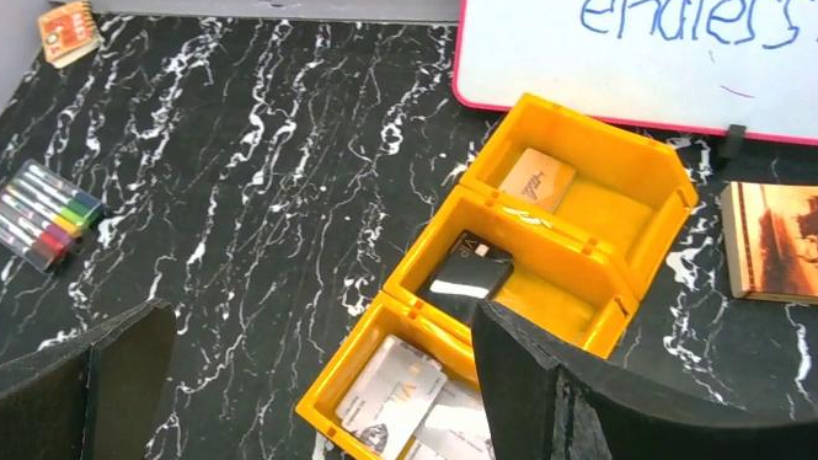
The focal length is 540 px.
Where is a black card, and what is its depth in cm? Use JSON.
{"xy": [471, 274], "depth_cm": 49.0}
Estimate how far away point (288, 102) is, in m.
0.66
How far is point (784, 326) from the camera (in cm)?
44.8
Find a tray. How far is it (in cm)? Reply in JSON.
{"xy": [317, 416], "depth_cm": 41.0}
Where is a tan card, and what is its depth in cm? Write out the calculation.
Pixel: (539, 178)
Opposite edges: (512, 167), (565, 193)
Apparent span = √((565 − 512)² + (193 − 167)²) = 59 px
True span ≈ 5.7 cm
Distance = focal length × true span ÷ apparent span = 540 × 5.7 ÷ 59 = 52.2 cm
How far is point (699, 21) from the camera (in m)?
0.48
